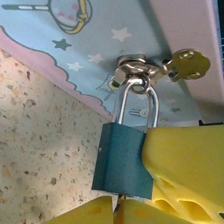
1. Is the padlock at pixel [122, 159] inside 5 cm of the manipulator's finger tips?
yes
